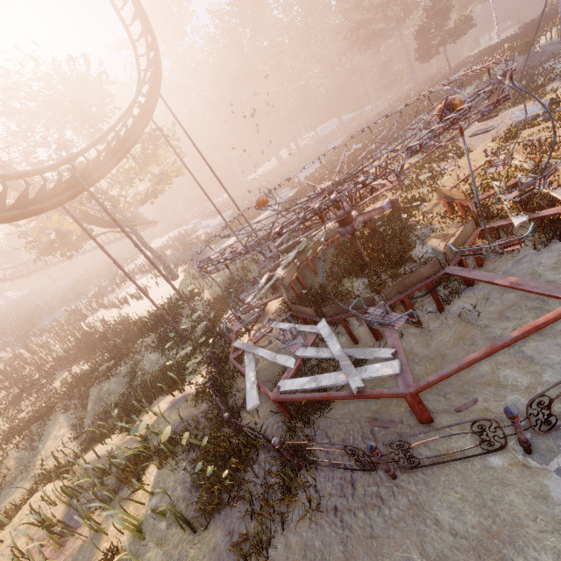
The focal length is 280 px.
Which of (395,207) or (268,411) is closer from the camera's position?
(268,411)

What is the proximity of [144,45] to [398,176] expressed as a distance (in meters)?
73.8

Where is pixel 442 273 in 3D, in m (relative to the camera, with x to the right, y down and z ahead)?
(3.96, -0.16, 6.86)

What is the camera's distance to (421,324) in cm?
735

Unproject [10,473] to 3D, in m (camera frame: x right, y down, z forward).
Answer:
(-12.59, 9.00, 13.06)

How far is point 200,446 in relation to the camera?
26.7 feet

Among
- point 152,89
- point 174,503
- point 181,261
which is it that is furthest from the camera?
point 181,261

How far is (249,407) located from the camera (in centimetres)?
681

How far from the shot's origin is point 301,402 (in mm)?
7051

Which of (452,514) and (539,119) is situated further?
(539,119)

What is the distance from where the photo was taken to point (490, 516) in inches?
148

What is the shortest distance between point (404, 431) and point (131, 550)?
7.11 m

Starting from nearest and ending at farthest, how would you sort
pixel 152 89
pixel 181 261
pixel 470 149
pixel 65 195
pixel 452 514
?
pixel 452 514
pixel 65 195
pixel 470 149
pixel 152 89
pixel 181 261

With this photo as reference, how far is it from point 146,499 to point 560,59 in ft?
111

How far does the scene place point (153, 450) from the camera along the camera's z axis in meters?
9.28

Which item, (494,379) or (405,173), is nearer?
(494,379)

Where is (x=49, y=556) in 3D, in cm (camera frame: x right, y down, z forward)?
(-665, 794, 808)

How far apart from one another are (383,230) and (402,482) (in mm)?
8999

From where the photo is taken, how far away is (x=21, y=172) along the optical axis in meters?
9.85

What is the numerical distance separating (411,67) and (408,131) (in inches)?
1577

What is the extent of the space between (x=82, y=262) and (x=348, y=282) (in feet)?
272

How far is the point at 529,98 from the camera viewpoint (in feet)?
53.0

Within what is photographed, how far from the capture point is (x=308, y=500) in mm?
5184
